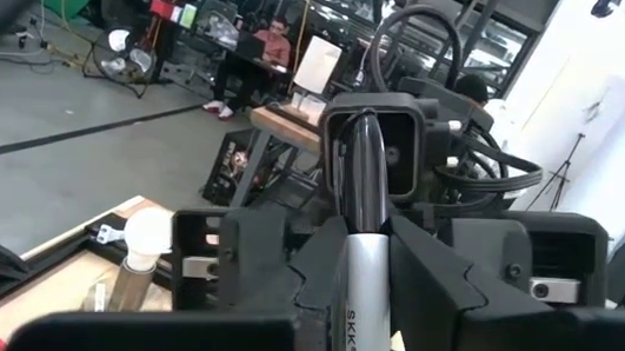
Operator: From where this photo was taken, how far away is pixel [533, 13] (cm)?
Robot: 408 cm
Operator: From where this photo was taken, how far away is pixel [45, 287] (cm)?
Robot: 49 cm
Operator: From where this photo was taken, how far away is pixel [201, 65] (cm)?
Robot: 482 cm
